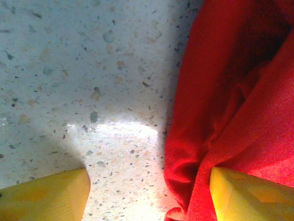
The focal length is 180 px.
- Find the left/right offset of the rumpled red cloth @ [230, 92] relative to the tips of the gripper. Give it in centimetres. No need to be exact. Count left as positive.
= -4
